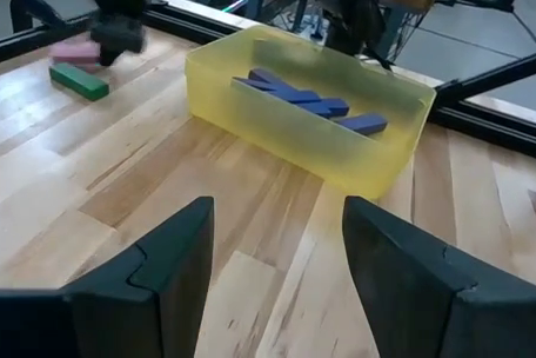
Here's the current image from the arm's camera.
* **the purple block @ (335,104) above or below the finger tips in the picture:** above
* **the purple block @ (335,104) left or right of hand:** right
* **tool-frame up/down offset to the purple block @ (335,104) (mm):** 58 down
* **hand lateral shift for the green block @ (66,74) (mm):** 222 to the left
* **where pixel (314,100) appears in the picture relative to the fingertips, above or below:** above
